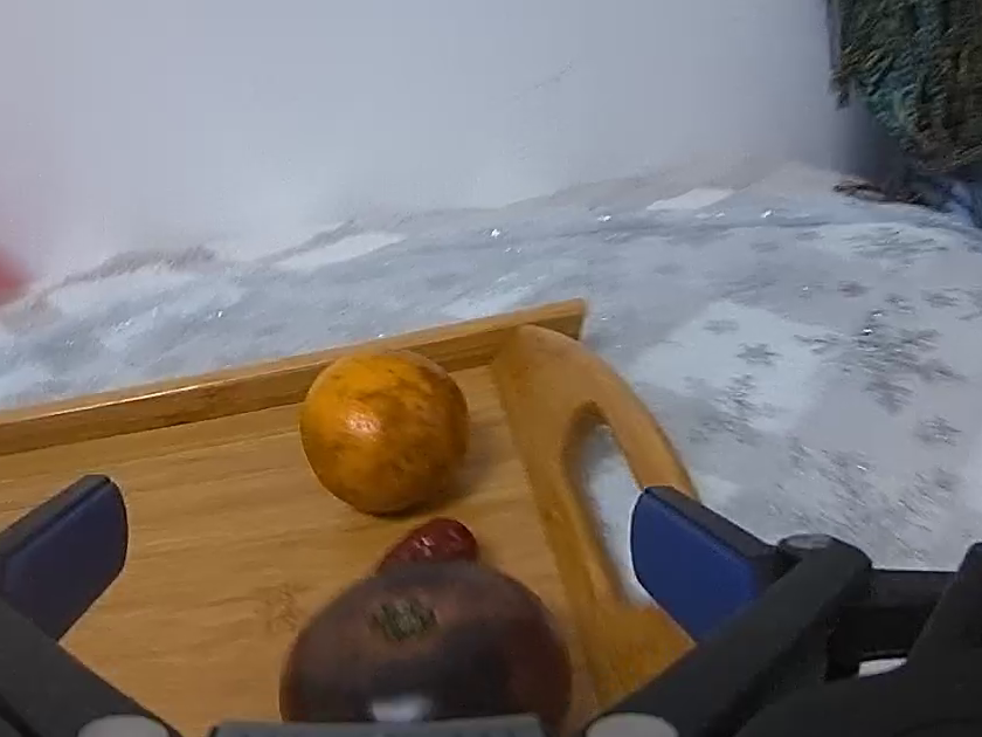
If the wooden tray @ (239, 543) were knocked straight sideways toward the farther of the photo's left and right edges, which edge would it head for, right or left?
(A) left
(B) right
(B) right
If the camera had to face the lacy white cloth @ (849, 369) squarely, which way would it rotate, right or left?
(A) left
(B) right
(B) right
